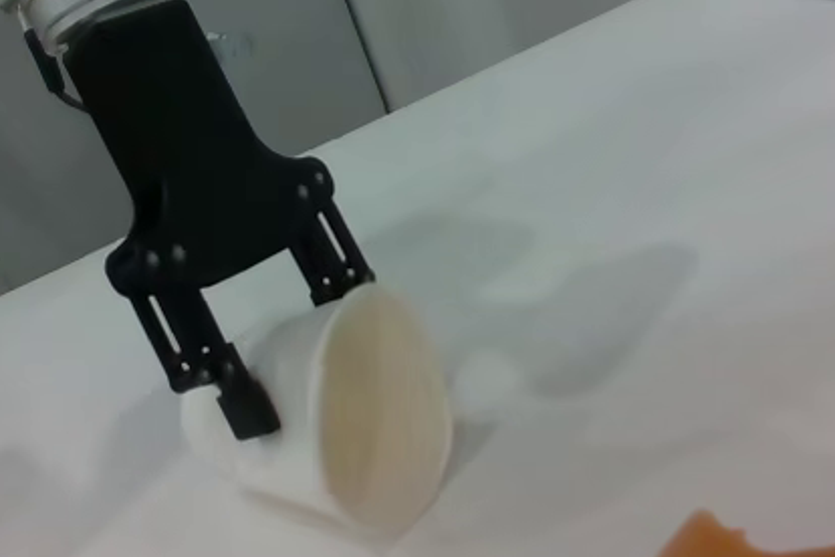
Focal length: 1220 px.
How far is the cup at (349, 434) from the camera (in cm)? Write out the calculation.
Real span: about 8.1 cm
Edge pixels: (265, 334), (419, 518)
Apparent span = sqrt((419 - 265)^2 + (518 - 334)^2) = 240 px
Distance from the camera = focal length * real span / apparent span = 1220 * 8.1 / 240 = 41.2 cm
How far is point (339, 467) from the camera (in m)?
0.40
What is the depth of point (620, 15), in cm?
81.7
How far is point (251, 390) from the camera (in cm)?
40.1
